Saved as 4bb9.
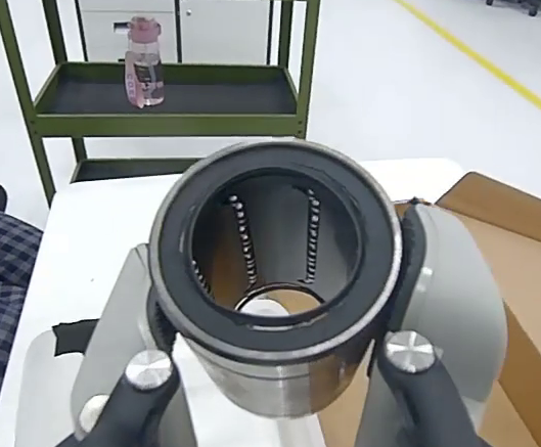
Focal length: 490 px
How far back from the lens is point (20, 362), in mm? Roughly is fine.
Roughly 458 mm.

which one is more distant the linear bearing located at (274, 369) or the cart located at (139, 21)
My answer is the cart.

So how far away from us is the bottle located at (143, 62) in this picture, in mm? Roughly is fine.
The bottle located at (143, 62) sits about 1260 mm away.

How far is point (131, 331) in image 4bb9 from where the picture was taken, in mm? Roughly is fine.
101 mm or so.

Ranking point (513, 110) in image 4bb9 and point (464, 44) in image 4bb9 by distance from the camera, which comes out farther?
Point (464, 44) in image 4bb9 is further away.

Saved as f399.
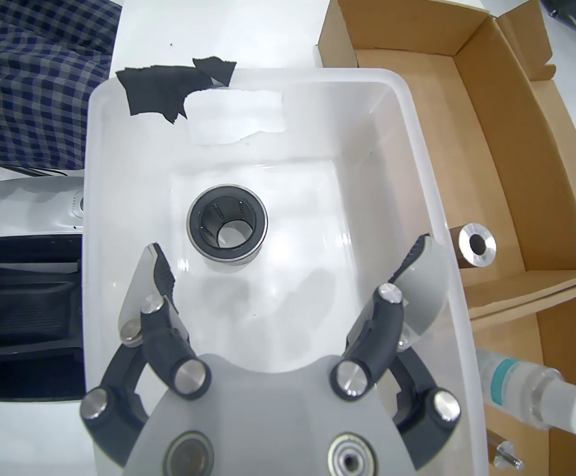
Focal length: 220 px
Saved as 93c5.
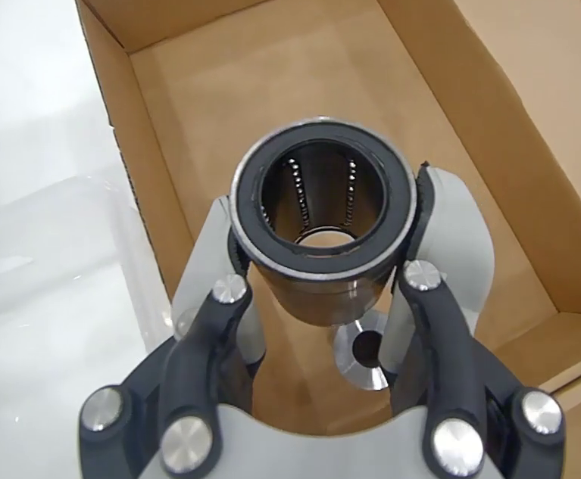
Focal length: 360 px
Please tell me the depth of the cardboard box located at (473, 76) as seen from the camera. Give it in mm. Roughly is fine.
201 mm, roughly.

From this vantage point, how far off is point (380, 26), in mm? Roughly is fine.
Roughly 259 mm from the viewpoint.

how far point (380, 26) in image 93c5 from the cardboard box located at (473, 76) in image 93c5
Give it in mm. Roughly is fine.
About 99 mm, straight-line.

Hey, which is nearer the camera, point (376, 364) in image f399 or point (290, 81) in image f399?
Point (376, 364) in image f399, it seems.

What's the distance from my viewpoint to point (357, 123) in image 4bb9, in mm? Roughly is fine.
Roughly 2167 mm.

